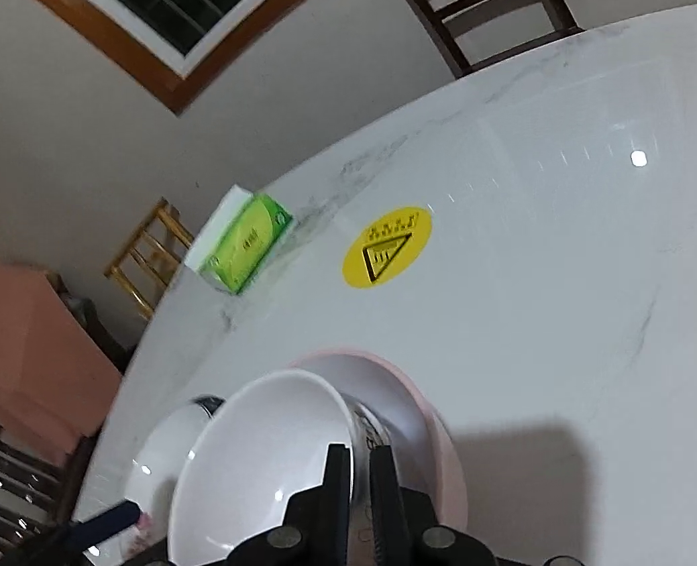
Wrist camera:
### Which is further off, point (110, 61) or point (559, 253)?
Point (110, 61).

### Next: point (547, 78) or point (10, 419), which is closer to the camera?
Point (547, 78).

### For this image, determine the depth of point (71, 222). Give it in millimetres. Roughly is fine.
1685 mm.

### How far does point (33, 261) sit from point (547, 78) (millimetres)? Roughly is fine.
2626 mm.

